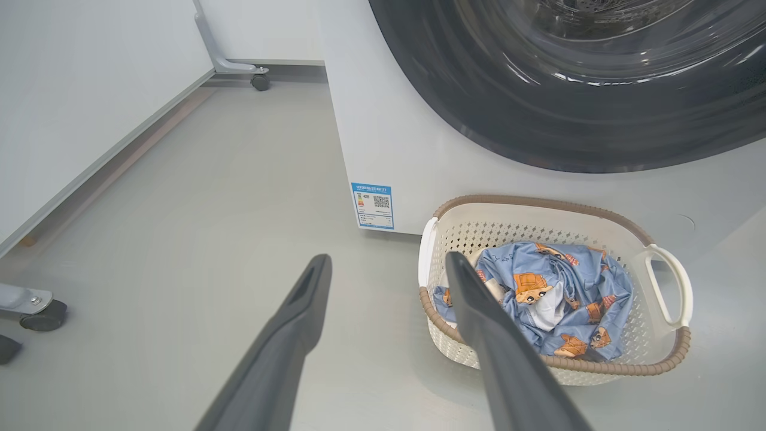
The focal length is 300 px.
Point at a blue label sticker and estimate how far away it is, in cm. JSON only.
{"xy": [373, 206], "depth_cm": 48.2}
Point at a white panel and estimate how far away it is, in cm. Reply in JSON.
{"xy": [90, 90], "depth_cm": 59.6}
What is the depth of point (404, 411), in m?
0.368
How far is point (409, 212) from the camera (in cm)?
47.5
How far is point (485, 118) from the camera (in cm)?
28.8
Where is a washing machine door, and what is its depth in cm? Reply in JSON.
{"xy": [539, 114], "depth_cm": 28.0}
